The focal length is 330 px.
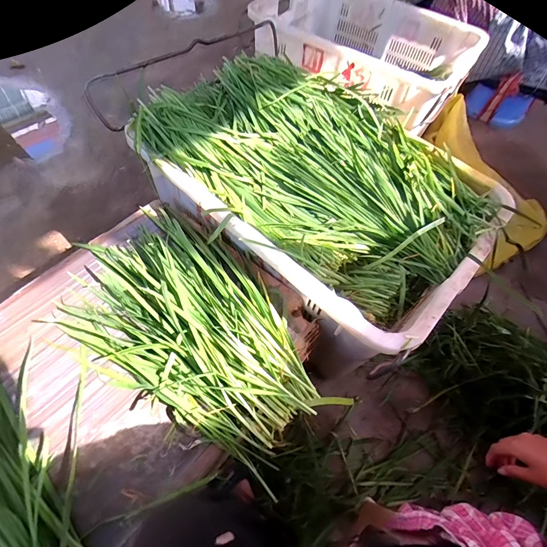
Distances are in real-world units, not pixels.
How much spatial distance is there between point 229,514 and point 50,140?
1339mm

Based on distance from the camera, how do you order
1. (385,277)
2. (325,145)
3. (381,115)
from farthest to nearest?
(381,115)
(325,145)
(385,277)

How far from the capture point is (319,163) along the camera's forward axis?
2.043 ft

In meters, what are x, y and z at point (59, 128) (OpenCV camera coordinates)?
(-0.794, -0.536, 1.207)

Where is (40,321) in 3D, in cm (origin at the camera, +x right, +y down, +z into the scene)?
(-36.1, 7.5, 50.5)

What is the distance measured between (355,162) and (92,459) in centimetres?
62.1

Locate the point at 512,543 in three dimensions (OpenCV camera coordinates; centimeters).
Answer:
(19.8, 22.4, 27.0)

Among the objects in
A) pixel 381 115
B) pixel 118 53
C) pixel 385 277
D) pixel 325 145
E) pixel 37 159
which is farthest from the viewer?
pixel 118 53

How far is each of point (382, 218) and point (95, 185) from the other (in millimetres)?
900

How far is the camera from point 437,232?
1.854ft

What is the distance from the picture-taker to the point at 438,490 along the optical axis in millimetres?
670

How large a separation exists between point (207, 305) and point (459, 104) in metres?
1.137

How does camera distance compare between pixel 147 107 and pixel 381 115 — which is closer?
pixel 147 107

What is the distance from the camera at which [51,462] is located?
40.3 cm

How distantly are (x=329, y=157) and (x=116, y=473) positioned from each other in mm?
604

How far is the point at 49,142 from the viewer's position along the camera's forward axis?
115.8 cm

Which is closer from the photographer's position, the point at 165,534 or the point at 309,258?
the point at 165,534

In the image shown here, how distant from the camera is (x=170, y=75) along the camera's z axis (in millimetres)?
1655

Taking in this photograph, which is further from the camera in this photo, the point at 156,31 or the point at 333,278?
the point at 156,31

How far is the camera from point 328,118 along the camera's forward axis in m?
0.700

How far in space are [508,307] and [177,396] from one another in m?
0.839

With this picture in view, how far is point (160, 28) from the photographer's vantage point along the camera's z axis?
165.5 centimetres

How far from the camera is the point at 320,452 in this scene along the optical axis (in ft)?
2.260
